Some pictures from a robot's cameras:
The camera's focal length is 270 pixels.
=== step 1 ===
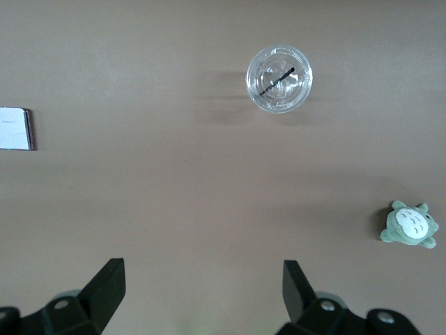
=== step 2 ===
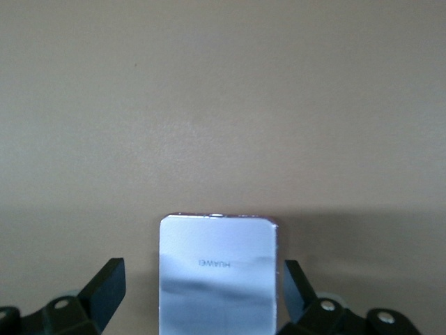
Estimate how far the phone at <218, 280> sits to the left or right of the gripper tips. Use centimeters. 0.7 cm right
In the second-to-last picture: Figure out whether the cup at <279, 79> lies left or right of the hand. right
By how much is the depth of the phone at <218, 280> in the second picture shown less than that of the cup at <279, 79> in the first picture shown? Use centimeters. 24.3 cm
